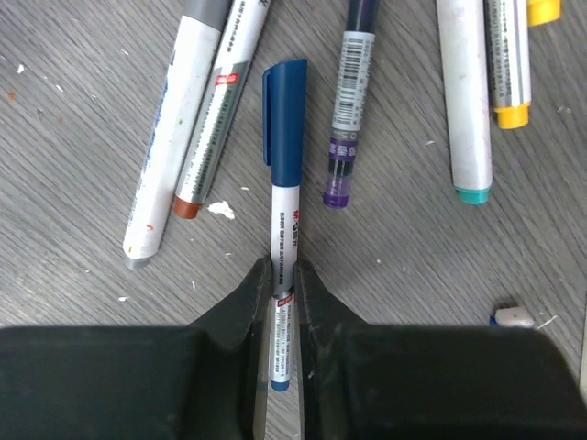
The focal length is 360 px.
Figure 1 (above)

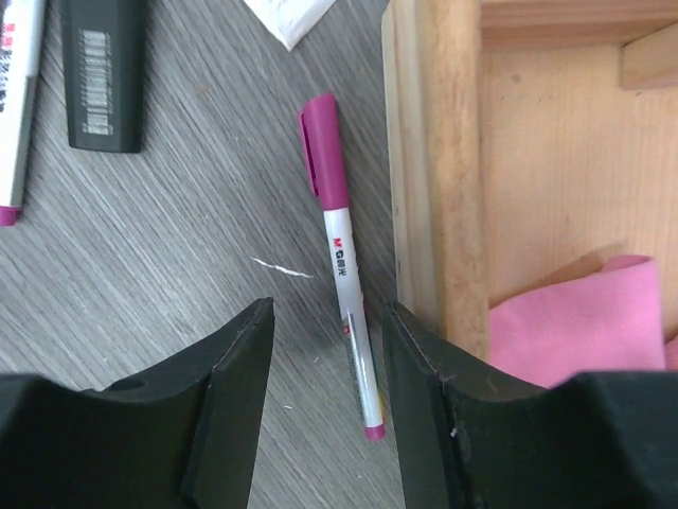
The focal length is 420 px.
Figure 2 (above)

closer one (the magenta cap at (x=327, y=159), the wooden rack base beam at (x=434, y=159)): wooden rack base beam
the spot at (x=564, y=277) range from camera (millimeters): 178
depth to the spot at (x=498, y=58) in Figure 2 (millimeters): 157
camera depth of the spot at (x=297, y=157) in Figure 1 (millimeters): 124
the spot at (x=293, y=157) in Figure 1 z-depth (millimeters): 123
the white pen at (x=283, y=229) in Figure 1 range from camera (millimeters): 134
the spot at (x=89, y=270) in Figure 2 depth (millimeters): 161
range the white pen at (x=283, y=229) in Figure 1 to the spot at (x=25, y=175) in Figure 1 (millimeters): 101
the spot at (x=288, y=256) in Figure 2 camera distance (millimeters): 169
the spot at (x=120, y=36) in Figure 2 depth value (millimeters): 136
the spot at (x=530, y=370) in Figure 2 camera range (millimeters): 173
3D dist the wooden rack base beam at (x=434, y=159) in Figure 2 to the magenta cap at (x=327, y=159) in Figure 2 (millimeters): 48
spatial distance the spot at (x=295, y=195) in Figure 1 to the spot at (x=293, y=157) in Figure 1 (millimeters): 14
